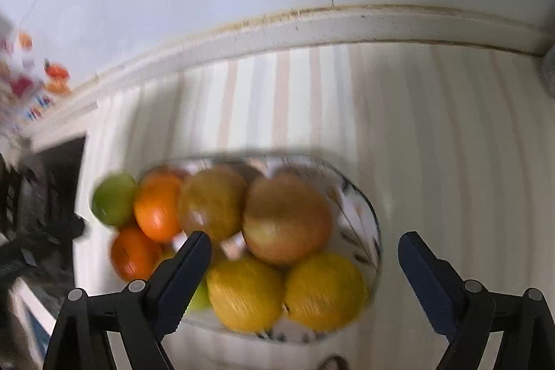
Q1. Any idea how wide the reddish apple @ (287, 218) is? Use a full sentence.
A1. To fit around the reddish apple @ (287, 218), the fingers should spread 64 millimeters.

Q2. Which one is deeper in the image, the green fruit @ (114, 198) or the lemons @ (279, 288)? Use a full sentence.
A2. Of the lemons @ (279, 288) and the green fruit @ (114, 198), the more remote from the camera is the green fruit.

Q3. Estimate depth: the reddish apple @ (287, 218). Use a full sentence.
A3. The distance from the camera to the reddish apple @ (287, 218) is 157 millimeters.

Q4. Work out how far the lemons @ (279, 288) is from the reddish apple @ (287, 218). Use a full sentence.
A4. Measured point to point, the lemons @ (279, 288) and the reddish apple @ (287, 218) are 54 millimeters apart.

